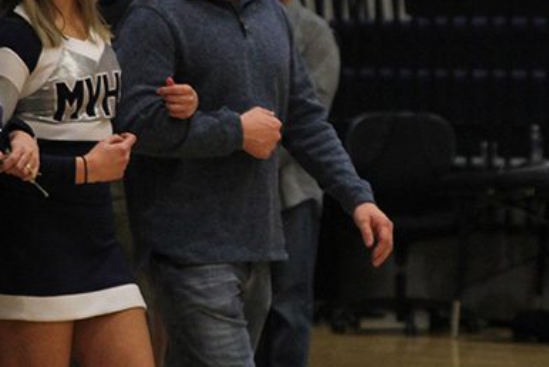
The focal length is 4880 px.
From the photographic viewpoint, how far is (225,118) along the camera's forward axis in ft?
31.7

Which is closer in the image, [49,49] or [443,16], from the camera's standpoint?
[49,49]

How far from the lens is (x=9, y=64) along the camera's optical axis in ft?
31.0

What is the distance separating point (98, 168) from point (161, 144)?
37 centimetres

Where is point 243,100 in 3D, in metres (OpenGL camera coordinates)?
(-0.06, 0.17, -9.97)

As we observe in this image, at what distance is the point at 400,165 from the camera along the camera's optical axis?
2416cm

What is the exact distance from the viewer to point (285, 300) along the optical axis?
1659 centimetres

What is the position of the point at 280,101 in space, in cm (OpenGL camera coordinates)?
(1, 17, -1018)

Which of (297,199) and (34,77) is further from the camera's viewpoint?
(297,199)

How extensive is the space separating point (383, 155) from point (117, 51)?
14103 mm

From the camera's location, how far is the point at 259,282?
33.4ft

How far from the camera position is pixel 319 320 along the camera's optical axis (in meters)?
26.1

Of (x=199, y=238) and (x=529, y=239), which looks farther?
(x=529, y=239)

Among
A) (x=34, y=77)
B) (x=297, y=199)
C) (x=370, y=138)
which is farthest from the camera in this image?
(x=370, y=138)

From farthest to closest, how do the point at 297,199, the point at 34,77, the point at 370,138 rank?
1. the point at 370,138
2. the point at 297,199
3. the point at 34,77

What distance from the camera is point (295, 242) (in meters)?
16.5

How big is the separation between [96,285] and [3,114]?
40cm

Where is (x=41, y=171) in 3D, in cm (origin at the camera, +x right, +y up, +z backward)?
(-44, 2, -931)

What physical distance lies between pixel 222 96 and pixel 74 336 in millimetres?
638

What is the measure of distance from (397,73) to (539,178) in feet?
8.87

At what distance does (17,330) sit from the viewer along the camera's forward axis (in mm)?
9490

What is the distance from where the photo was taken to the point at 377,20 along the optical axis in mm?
26485

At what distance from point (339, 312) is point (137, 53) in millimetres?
15216
